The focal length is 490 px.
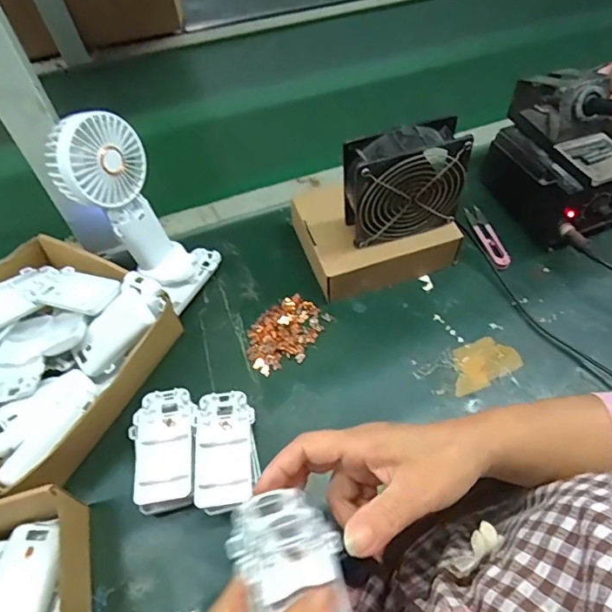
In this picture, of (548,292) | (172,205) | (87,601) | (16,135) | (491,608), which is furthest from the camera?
(172,205)

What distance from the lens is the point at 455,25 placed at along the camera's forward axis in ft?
3.14

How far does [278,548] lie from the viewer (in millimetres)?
300

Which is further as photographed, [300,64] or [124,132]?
[300,64]

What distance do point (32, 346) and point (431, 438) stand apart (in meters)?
0.39

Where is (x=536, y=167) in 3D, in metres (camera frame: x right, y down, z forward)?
(0.264, -0.159, 0.534)

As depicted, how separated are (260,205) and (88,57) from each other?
0.49 meters

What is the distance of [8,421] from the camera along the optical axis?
17.56 inches

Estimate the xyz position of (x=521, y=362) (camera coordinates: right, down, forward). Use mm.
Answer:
(225, 58, 502)

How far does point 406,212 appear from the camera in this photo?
0.50 meters

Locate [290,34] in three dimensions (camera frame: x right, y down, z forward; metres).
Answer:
(-0.030, -0.549, 0.961)

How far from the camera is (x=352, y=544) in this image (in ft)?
0.89

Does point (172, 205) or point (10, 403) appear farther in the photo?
point (172, 205)

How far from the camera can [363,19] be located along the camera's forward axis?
941mm

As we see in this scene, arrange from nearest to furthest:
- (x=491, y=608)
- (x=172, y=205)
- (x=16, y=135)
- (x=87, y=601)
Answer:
(x=491, y=608), (x=87, y=601), (x=16, y=135), (x=172, y=205)

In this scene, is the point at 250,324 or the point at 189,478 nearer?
the point at 189,478

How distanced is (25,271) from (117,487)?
0.803 ft

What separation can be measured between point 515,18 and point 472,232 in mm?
613

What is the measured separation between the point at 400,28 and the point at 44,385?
2.987 feet

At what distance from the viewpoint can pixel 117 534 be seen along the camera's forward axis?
1.453 feet

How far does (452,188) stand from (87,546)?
460mm

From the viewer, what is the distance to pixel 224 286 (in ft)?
1.88

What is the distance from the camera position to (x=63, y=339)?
480 mm
